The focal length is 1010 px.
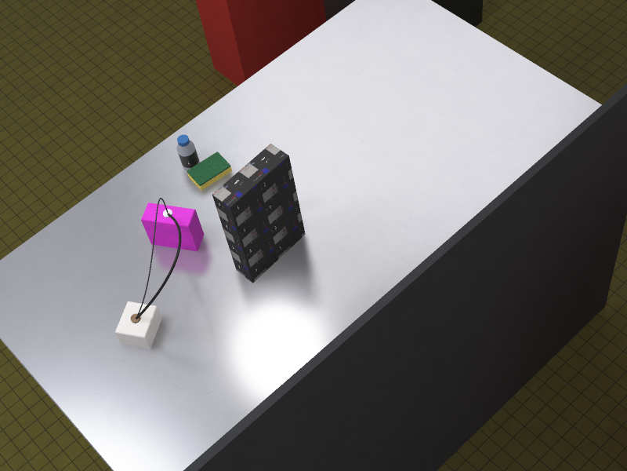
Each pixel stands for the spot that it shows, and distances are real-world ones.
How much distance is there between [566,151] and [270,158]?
67.2 cm

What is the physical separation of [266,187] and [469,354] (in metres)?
0.76

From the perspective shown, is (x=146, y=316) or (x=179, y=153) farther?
(x=179, y=153)

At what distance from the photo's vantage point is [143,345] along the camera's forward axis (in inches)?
93.19

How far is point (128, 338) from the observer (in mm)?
2355

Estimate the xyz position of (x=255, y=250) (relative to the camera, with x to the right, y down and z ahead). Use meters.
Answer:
(-0.135, 0.034, 2.374)

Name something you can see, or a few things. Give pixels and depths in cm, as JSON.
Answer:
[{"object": "bottle", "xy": [186, 152], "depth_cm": 261.3}, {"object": "box", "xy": [260, 212], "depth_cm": 230.1}]

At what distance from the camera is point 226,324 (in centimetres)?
238.9

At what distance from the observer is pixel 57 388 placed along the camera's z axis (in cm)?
234.2

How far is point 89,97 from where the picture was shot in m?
4.12

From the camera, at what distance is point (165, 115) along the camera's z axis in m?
4.02

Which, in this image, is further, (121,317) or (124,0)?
(124,0)

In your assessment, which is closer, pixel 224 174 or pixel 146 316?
pixel 146 316

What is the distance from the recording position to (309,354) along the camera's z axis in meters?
2.32

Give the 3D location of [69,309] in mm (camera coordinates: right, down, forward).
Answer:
(-596, 181, 2464)

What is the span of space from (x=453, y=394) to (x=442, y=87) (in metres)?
0.83

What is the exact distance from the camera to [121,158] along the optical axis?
3912 millimetres

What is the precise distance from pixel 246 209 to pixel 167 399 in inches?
18.46
